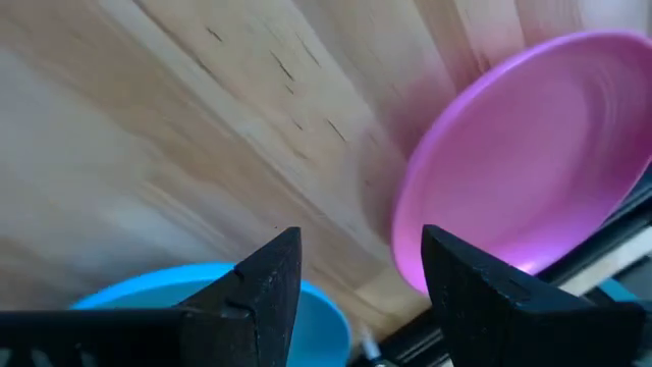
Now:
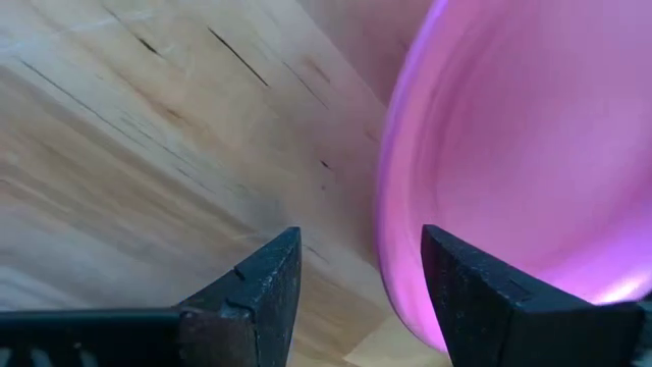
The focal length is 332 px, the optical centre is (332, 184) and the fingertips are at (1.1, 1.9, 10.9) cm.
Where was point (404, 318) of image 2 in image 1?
[402, 273]
